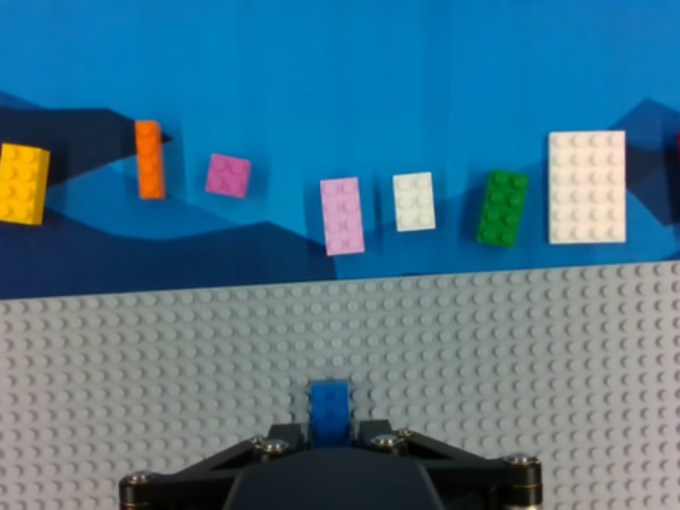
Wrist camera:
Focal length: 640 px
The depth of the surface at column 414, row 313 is 28.4 centimeters.
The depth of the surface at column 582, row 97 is 28.4 centimeters.
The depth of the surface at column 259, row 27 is 28.1 centimeters.
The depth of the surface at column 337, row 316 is 28.3 centimeters.
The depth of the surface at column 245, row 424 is 28.3 centimeters.
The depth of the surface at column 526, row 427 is 28.4 centimeters.
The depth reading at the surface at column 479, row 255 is 28.5 centimeters.
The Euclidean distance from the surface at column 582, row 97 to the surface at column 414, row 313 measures 12.1 centimeters.
